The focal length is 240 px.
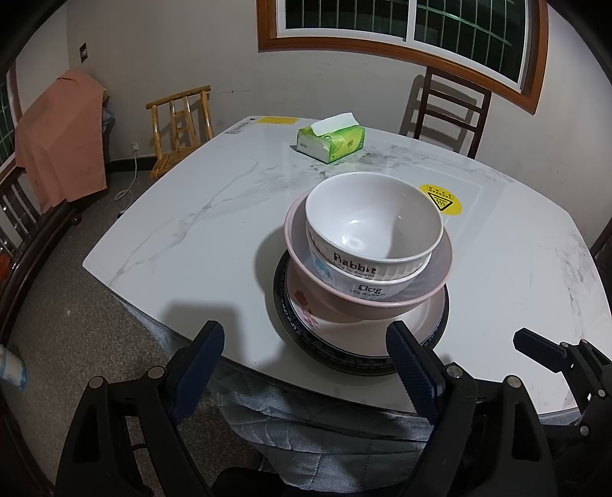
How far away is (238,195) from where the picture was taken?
0.394 metres

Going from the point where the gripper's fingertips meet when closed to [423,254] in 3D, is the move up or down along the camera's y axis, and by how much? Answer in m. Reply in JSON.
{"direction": "up", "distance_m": 0.038}

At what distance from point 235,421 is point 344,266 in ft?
1.404

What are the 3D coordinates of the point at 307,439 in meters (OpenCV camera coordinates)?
(0.003, 0.208, 0.216)

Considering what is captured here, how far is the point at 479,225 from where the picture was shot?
0.355 meters

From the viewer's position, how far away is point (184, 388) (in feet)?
0.217

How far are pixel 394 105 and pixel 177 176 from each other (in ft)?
3.552

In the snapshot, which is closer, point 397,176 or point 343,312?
point 343,312

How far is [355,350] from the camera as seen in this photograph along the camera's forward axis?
19.5 cm

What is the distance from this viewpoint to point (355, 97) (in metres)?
0.981

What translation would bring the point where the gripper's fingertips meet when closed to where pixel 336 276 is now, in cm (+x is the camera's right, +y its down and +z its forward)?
(2.4, -2.3, 4.8)

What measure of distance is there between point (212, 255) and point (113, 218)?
1634 millimetres

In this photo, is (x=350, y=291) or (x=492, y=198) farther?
(x=492, y=198)

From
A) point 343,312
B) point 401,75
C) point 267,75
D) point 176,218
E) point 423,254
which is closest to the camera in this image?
point 423,254

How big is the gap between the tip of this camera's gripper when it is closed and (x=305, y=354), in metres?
0.113

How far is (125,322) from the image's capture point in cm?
83.7

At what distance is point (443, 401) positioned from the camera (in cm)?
6.0

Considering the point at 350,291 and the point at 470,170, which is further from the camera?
the point at 470,170

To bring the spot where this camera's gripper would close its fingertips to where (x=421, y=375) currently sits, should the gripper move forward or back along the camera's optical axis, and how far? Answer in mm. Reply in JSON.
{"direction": "back", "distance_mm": 57}

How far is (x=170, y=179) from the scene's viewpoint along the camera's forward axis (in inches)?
17.77

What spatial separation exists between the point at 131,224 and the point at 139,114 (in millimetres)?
1737

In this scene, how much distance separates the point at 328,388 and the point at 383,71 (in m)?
1.270

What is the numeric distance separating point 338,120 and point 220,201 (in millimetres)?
306

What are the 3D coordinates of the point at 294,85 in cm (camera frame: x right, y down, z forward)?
(-5.6, -93.0, 99.9)

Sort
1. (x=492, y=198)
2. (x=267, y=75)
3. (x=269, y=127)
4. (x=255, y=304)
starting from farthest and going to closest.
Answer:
(x=267, y=75)
(x=269, y=127)
(x=492, y=198)
(x=255, y=304)

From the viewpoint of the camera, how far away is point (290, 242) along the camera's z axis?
7.17 inches

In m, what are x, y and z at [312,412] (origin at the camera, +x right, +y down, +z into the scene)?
(0.008, 0.171, 0.225)
